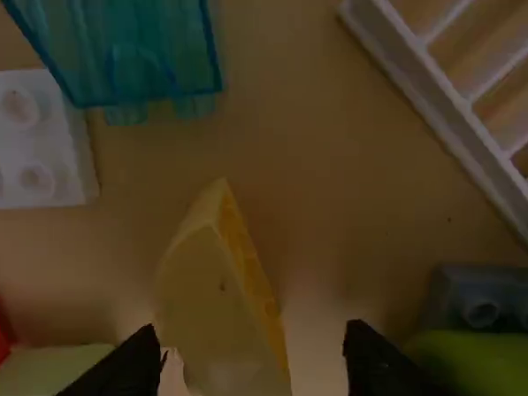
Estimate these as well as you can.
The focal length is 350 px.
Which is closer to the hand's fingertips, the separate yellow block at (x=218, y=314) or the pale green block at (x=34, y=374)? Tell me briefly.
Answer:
I'd say the separate yellow block.
